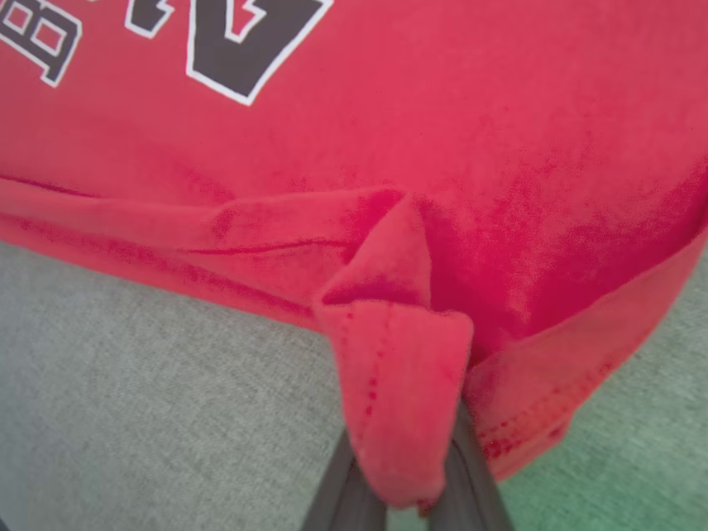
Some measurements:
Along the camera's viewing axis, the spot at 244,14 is 134 mm out.
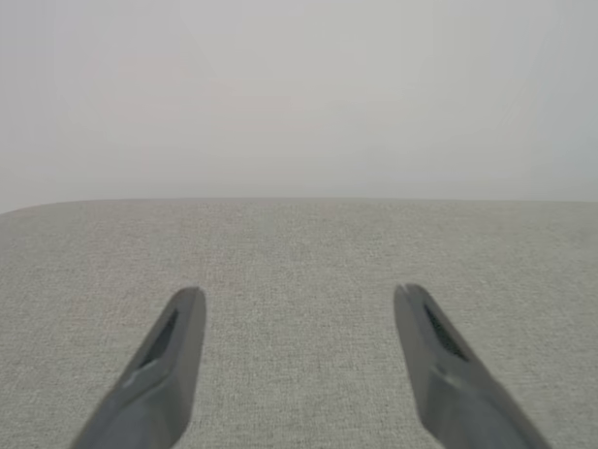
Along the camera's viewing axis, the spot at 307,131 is 606 mm out.
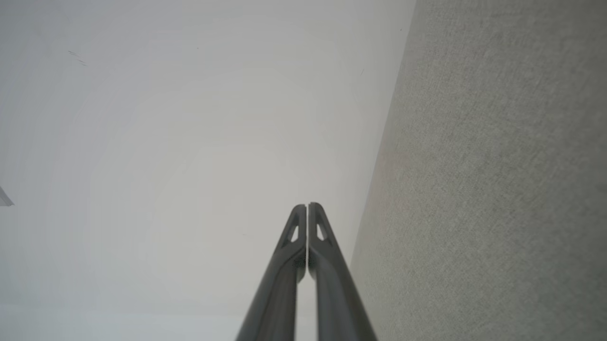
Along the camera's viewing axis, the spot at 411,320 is 251 mm out.
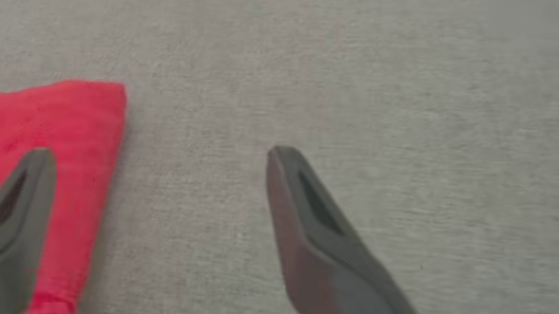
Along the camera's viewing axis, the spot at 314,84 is 269 mm out.
